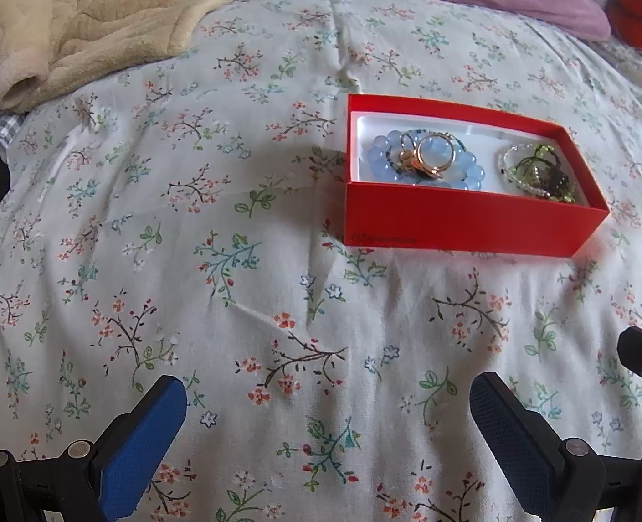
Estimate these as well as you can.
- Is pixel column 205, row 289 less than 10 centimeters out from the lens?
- no
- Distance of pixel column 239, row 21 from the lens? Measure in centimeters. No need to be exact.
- 36 centimeters
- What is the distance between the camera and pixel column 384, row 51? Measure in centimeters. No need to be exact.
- 32 centimeters
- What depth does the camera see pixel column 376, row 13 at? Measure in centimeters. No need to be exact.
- 34 centimeters
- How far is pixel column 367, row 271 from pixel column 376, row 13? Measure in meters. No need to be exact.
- 0.36 meters
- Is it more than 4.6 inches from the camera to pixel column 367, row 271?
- yes
